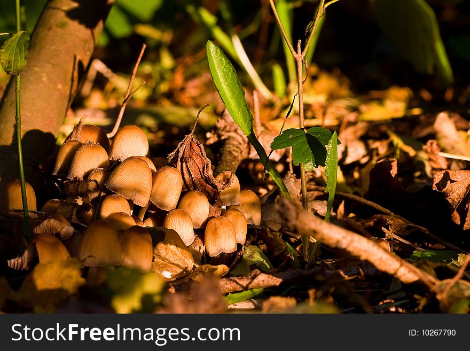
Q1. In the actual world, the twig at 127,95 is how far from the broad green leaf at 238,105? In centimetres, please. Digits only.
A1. 7

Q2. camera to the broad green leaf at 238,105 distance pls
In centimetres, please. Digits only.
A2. 39

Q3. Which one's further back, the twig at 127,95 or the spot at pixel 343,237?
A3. twig at 127,95

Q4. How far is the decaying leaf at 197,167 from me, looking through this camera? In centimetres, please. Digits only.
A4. 38

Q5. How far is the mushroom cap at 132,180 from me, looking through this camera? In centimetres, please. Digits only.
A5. 35

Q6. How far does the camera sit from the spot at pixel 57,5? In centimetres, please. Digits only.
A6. 47

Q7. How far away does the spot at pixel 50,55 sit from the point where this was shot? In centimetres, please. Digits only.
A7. 45

